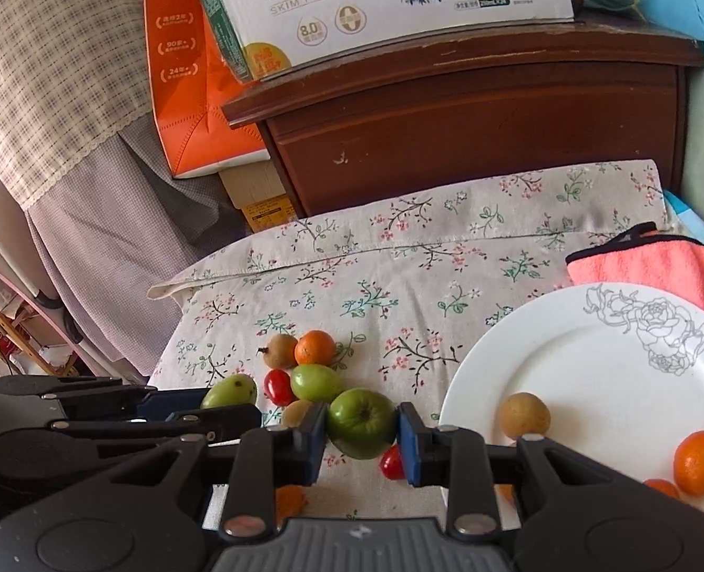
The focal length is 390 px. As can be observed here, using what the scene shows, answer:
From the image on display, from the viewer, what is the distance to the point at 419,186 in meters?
0.394

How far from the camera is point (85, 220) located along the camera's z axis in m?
0.495

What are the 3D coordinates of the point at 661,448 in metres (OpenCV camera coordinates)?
(0.167, 0.083, 0.148)

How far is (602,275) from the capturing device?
0.803 ft

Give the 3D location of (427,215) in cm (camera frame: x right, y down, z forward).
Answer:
(7.1, -6.7, 36.1)

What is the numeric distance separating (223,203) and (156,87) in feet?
0.720

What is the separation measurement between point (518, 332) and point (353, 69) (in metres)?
0.256

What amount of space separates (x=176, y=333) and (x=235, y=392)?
226mm

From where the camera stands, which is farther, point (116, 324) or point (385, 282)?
point (116, 324)

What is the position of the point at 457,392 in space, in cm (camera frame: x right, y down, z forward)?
(6.2, 6.2, 21.8)

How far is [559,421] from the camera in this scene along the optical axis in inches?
7.42

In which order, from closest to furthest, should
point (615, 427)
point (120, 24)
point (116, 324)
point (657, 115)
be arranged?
point (615, 427) < point (657, 115) < point (120, 24) < point (116, 324)

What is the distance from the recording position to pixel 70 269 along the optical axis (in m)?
0.525

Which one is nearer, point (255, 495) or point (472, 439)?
point (255, 495)

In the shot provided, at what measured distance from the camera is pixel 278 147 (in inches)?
15.48

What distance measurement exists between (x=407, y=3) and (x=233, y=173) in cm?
34.9

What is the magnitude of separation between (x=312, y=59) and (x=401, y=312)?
27.7cm

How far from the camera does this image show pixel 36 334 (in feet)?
2.526

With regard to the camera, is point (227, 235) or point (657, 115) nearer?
point (657, 115)

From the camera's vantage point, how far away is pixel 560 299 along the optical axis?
236mm

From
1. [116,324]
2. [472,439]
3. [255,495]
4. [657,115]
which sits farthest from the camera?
[116,324]

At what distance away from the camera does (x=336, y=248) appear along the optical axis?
394 mm

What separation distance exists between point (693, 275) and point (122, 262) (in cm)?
69.6
